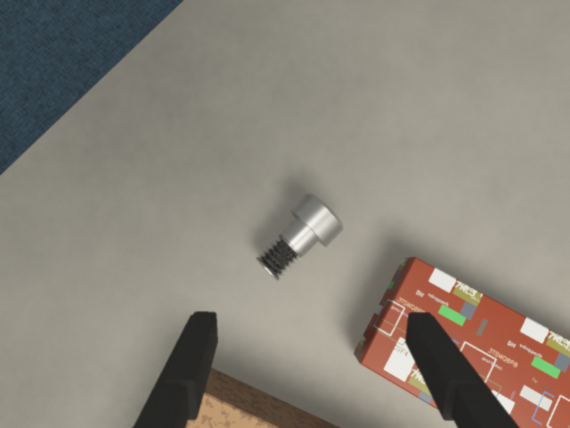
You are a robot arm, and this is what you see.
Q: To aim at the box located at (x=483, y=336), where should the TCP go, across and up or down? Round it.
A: 4 inches right / 2 inches down
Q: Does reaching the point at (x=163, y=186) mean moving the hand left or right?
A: left
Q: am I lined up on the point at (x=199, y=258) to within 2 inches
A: no
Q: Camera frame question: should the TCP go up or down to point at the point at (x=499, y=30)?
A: up
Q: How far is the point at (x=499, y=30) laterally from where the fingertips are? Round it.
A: 5 inches right
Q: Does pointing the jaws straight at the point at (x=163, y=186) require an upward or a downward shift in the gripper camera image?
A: up
